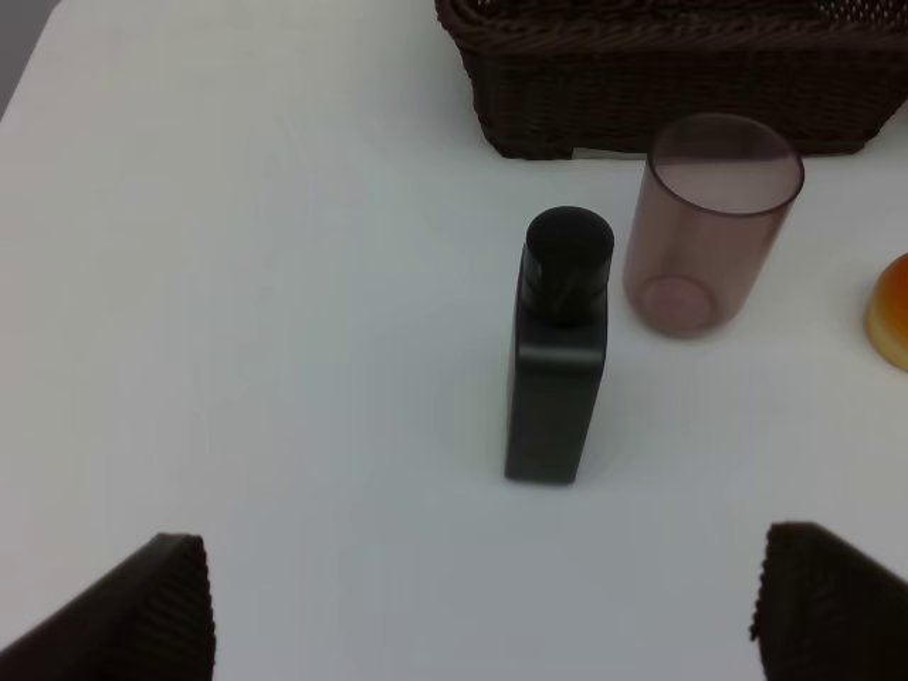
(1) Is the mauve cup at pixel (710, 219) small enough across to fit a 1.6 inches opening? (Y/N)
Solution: N
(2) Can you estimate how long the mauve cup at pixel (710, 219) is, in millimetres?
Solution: Approx. 108 millimetres
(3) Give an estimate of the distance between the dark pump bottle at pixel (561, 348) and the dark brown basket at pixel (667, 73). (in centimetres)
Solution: Approx. 20.5 centimetres
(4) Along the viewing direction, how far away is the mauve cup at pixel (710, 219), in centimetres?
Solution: Approx. 36.1 centimetres
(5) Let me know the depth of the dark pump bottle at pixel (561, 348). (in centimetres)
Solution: Approx. 31.3 centimetres
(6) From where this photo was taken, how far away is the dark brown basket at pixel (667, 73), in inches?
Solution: Approx. 17.5 inches
